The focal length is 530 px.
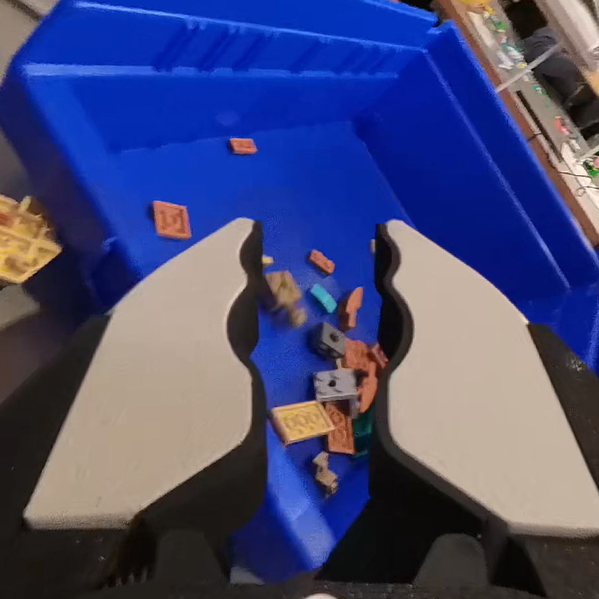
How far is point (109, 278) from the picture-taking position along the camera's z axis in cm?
16.9

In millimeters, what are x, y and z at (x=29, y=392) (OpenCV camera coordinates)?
(-40, 13, 81)

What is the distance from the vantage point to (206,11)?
0.186m

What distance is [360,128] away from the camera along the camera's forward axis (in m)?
0.400

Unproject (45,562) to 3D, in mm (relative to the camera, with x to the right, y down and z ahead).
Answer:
(-28, 28, 62)

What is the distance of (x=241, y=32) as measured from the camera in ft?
0.674

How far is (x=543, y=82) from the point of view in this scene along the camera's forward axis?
1.931 m

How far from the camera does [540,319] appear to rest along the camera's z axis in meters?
0.336

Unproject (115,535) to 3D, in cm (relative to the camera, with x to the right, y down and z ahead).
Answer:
(-2.1, 2.7, 6.5)

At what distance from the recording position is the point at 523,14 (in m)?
2.128

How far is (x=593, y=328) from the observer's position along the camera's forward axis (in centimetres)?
28.4

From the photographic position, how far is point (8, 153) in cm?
20.3
